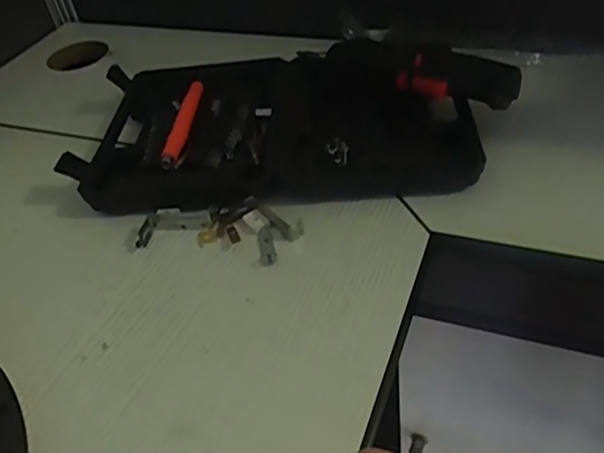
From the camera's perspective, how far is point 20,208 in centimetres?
53.1

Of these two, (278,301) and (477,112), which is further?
(477,112)

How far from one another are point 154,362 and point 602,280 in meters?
0.325

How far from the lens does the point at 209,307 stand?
41.5cm

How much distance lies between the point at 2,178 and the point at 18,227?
9.8 cm

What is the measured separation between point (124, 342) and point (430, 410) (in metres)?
0.433

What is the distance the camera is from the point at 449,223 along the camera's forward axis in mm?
442

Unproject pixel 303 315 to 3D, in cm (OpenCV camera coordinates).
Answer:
(0.1, 6.2, 40.2)

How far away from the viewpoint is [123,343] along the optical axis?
0.399 metres

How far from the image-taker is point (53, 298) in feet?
1.431

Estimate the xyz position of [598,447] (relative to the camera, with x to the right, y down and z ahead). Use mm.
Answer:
(313, 233, 609)

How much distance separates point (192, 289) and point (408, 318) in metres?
0.160

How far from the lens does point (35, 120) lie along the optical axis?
0.646m

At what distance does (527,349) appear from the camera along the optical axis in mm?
548

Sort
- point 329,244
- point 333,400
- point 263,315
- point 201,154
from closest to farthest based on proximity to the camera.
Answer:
1. point 333,400
2. point 263,315
3. point 329,244
4. point 201,154

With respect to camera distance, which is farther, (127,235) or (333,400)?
(127,235)

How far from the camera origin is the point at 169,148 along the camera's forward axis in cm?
50.8

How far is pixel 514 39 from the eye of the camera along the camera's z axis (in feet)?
2.032

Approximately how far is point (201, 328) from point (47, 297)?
12.9cm

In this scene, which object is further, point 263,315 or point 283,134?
point 283,134

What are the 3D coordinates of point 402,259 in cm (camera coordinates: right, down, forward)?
(7.4, 2.4, 42.8)

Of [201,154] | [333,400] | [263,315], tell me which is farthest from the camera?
[201,154]

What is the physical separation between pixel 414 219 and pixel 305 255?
3.61 inches
